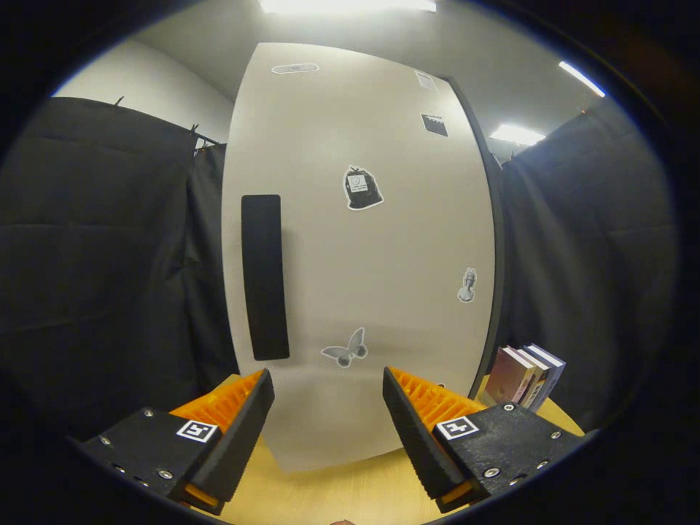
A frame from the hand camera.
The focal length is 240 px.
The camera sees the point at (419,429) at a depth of 0.073 metres.
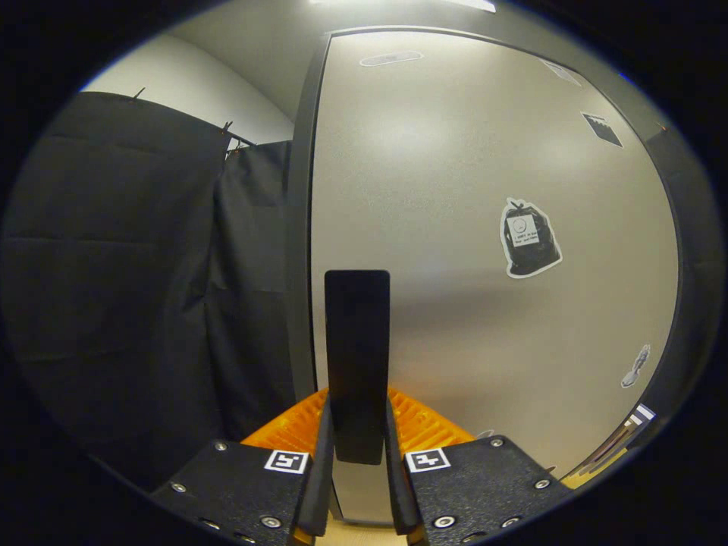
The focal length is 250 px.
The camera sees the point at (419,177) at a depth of 0.126 metres.
